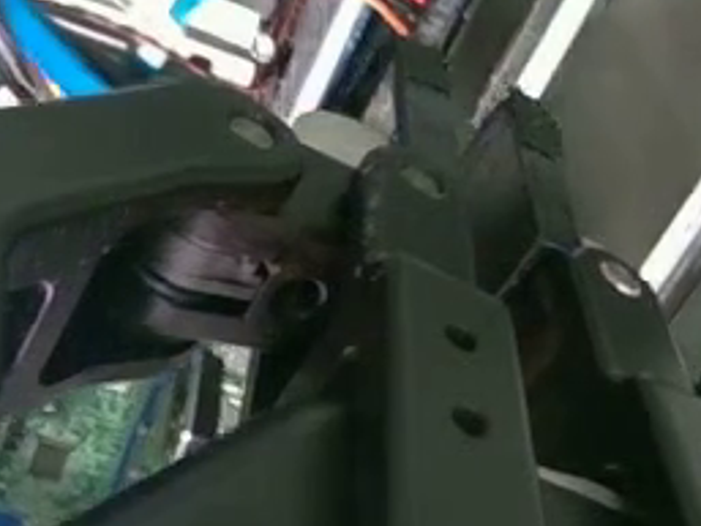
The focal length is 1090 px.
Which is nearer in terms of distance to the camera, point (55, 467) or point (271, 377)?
point (271, 377)

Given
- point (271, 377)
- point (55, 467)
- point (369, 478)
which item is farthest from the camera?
point (55, 467)

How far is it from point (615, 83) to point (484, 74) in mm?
122

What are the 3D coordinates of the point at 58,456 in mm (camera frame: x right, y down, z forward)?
(-120, 79, 456)

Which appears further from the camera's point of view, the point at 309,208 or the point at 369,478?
the point at 309,208

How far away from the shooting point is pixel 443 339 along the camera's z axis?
9.0 cm

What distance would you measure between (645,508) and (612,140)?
233 mm

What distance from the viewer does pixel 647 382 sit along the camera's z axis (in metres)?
0.101

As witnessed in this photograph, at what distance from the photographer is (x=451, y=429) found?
81 millimetres

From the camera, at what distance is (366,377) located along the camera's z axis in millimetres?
88

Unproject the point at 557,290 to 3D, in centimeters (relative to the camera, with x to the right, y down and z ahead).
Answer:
(2.4, 0.3, 12.3)

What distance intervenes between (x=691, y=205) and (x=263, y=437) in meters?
0.154

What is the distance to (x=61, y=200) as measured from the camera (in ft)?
0.291

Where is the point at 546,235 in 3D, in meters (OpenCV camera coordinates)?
(0.024, -0.003, 0.132)

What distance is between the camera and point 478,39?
0.210m

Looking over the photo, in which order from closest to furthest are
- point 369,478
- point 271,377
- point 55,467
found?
point 369,478
point 271,377
point 55,467

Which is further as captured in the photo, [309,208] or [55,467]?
[55,467]

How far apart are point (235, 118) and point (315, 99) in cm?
10.7

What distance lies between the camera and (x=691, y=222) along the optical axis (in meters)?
0.217

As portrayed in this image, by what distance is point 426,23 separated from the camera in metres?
0.197

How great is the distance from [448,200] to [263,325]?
0.085ft

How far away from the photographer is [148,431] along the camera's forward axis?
407 millimetres

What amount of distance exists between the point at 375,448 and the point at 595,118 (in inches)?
10.51
